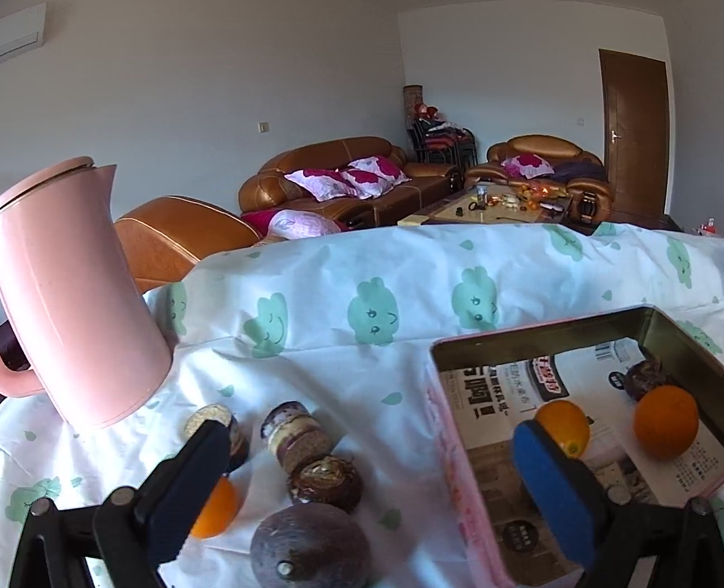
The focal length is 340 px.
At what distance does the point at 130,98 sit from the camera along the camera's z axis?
5.278 feet

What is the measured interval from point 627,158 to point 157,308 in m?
4.72

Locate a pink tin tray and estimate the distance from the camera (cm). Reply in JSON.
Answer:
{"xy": [468, 502], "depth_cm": 11.6}

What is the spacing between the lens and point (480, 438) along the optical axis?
0.18m

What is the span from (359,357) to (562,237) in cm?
23.7

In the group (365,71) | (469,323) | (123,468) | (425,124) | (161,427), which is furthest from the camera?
(425,124)

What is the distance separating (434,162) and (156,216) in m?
3.48

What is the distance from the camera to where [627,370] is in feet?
0.67

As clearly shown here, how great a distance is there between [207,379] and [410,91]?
4.89m

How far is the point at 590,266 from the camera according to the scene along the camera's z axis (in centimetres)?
28.3

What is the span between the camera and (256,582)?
11.6 centimetres

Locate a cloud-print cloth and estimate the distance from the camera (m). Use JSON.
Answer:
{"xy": [323, 290], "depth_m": 0.310}

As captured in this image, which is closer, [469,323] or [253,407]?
[253,407]

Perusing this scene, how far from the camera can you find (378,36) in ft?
11.41

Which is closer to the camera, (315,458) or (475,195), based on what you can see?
(315,458)

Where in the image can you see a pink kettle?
(66, 301)

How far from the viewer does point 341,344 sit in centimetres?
28.8

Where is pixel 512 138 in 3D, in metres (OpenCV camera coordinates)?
(1.785, -1.914, 3.531)

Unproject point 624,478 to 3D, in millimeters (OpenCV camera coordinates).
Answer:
(151, 101, 130)

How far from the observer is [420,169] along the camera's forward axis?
3449 mm
